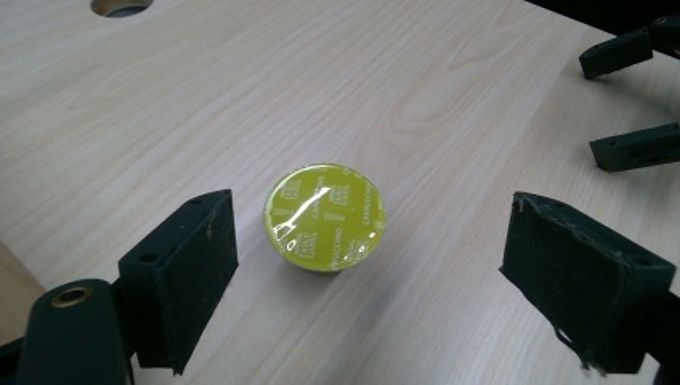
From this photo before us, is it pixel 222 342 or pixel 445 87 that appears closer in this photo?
pixel 222 342

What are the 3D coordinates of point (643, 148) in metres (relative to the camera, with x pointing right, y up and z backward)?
(0.172, 0.025, -0.195)

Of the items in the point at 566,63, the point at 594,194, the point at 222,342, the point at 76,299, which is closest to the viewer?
the point at 76,299

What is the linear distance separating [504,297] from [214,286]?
14.4cm

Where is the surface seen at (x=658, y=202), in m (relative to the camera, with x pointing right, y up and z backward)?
(0.194, -0.006, -0.210)

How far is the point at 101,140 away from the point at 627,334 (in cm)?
25.5

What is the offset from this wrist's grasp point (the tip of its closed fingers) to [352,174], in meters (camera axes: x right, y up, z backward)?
(-0.004, 0.016, -0.042)

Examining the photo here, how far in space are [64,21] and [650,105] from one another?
1.505 feet

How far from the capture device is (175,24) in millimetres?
279

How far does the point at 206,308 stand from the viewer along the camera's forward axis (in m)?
0.082

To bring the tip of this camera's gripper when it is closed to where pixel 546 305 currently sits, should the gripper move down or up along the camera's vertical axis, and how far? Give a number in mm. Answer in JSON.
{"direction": "down", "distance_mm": 20}

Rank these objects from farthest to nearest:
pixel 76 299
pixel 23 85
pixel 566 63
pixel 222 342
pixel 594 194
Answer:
pixel 566 63
pixel 23 85
pixel 594 194
pixel 222 342
pixel 76 299

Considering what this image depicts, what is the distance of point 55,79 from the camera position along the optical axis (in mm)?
238

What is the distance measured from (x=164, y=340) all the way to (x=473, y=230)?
165 millimetres

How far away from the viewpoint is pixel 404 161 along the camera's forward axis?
0.706ft

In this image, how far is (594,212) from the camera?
8.02 inches

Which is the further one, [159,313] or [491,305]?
[491,305]

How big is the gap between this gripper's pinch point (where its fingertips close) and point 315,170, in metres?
0.048

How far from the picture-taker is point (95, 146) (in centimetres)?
20.9

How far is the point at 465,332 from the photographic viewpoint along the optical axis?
16.2 cm

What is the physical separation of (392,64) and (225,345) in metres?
0.219

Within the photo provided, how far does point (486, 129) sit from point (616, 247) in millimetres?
182

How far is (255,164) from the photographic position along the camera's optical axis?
8.16 inches

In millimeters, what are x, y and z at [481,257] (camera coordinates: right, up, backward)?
(75, -34, -183)

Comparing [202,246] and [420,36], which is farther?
[420,36]

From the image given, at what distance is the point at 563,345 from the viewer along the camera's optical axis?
161 millimetres

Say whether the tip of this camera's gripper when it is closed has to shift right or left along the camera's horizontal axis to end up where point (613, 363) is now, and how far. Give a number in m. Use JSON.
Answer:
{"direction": "right", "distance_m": 0.045}
